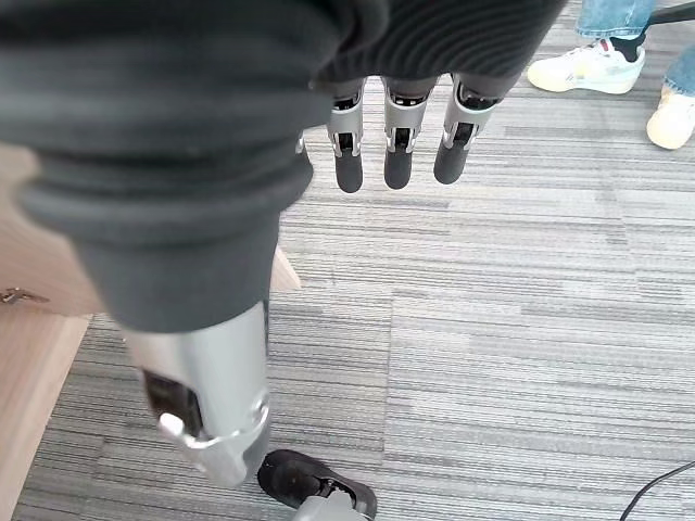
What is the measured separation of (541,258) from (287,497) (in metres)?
0.543

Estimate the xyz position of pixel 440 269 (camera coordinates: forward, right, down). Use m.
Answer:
(0.591, 0.189, -0.013)

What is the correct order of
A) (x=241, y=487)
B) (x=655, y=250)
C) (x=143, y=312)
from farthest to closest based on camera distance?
(x=655, y=250), (x=241, y=487), (x=143, y=312)

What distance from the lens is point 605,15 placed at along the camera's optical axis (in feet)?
2.086

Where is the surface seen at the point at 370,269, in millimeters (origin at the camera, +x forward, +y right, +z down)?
(596, 69, -13)

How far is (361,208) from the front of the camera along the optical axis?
645 millimetres

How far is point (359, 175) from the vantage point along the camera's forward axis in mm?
186

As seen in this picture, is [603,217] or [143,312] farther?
[603,217]

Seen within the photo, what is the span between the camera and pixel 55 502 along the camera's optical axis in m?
0.475

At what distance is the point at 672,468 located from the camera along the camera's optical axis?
467 millimetres

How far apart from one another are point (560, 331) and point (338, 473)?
40.5 cm

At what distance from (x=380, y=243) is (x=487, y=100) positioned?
1.613 feet

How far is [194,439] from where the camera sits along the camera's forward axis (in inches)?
2.81

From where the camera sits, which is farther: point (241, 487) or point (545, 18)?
point (241, 487)

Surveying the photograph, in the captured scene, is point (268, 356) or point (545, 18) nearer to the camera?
point (545, 18)

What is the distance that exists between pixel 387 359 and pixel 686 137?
0.719 m

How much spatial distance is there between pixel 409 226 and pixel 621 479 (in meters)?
0.478

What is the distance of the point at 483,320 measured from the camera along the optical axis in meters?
0.555

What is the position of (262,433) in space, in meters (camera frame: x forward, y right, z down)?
(0.080, -0.016, 0.037)

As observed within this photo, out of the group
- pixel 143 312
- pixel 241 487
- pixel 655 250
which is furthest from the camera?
pixel 655 250

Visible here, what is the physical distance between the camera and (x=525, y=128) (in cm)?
70.0

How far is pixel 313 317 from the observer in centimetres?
56.6

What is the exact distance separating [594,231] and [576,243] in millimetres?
44
